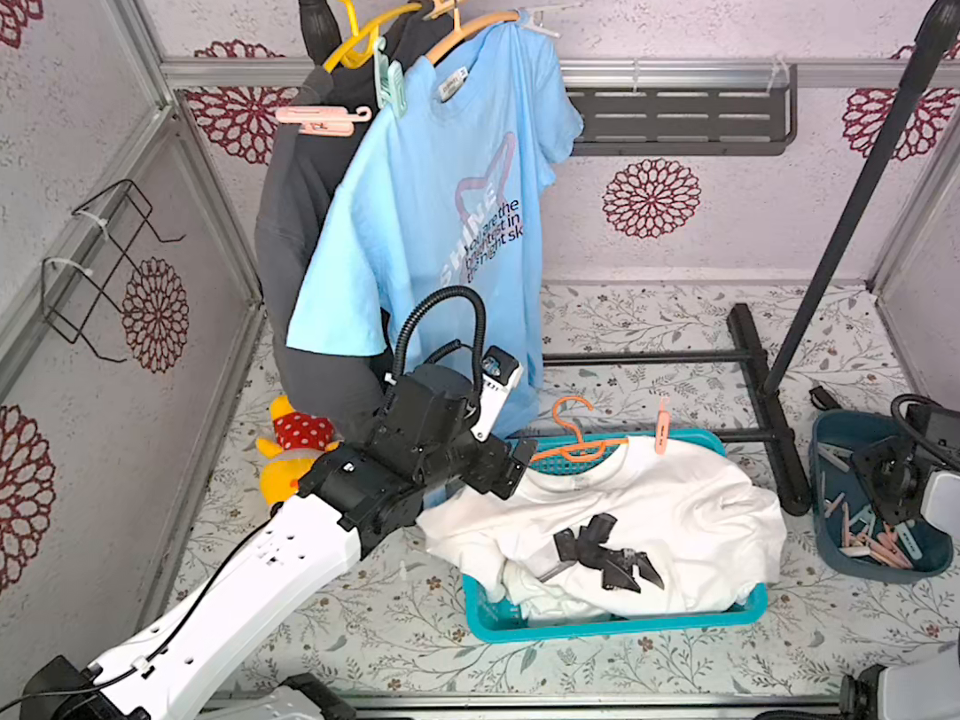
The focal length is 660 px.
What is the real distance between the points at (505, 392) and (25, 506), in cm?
54.6
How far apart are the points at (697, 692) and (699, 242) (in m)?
0.761
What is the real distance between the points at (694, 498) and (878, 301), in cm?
67.4
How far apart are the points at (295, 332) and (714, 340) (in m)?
0.787
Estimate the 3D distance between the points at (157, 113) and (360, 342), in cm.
62.3
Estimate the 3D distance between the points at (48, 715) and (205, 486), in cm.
63.3
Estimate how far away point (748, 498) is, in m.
0.838
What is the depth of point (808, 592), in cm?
87.4
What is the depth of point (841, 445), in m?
0.996
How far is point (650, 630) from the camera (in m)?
0.834
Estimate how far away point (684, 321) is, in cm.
118.9
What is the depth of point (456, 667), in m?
0.820
